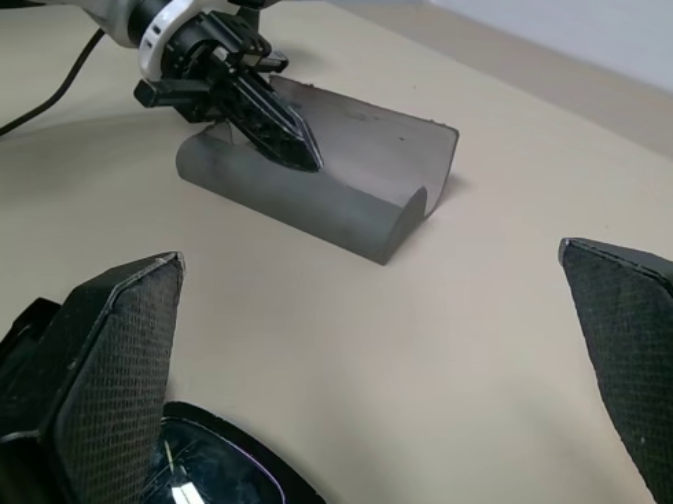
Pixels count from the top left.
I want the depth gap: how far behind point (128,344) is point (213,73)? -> 249 millimeters
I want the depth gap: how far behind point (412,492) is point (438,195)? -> 150 millimeters
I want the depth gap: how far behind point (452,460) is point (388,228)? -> 79 millimeters
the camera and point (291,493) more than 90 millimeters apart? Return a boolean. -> true
